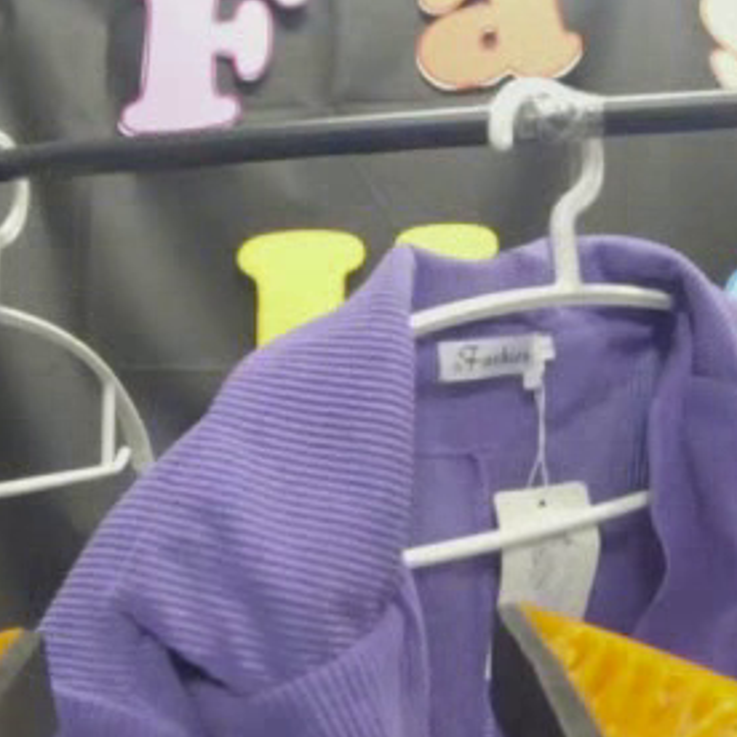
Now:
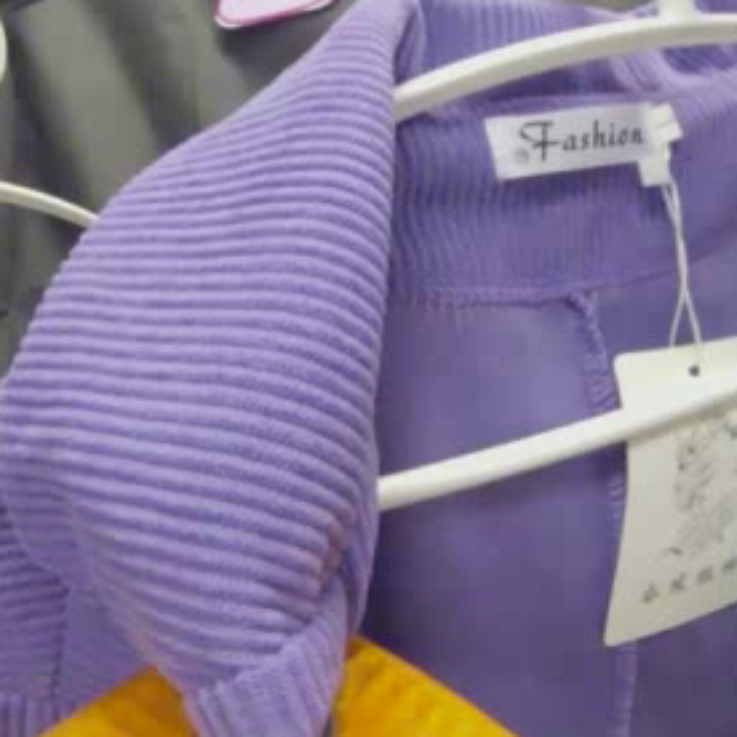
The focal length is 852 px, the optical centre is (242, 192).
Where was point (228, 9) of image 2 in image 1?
[131, 118]
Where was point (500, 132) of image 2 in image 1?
[447, 351]
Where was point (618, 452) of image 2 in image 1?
[498, 553]
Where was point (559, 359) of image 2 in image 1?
[458, 491]
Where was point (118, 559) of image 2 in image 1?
[276, 605]
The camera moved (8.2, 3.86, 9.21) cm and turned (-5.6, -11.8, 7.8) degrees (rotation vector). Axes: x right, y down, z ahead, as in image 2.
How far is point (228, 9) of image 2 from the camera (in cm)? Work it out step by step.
Same point in image 1: (131, 118)
Lens distortion: too large to triangulate
Depth: about 109.4 cm
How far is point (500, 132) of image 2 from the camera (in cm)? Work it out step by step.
Same point in image 1: (447, 351)
Lens distortion: too large to triangulate
Depth: about 18.5 cm
